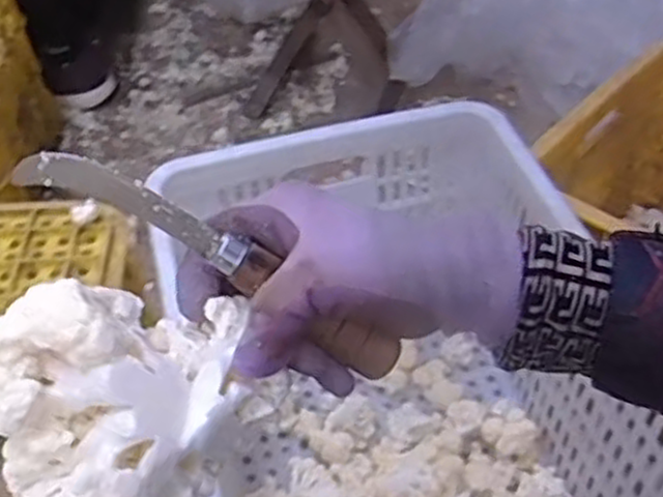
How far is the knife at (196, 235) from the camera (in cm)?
34.3
